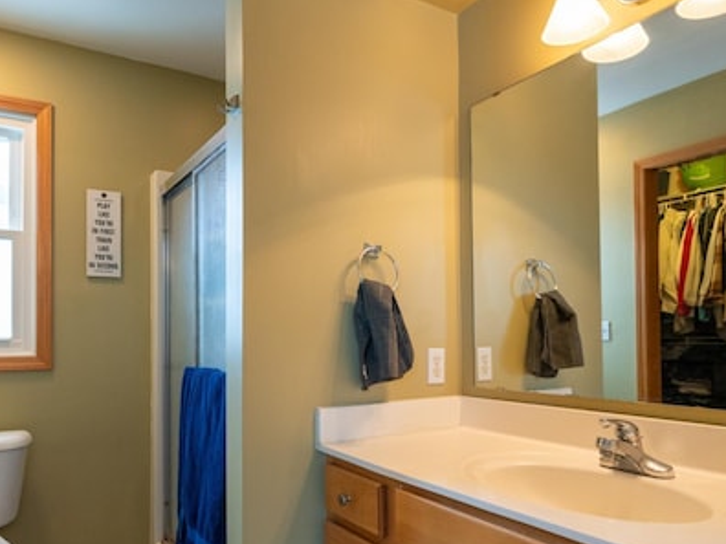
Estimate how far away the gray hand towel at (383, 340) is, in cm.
147.8
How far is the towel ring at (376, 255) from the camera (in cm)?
157.6
